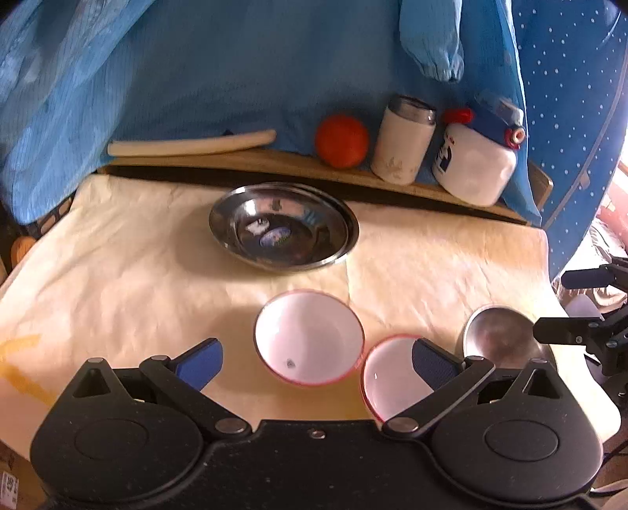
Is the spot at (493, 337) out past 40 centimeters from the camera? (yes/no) No.
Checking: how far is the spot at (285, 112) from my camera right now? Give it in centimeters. Around 36.5 centimeters.
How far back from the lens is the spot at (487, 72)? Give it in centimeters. Around 28.5 centimeters.
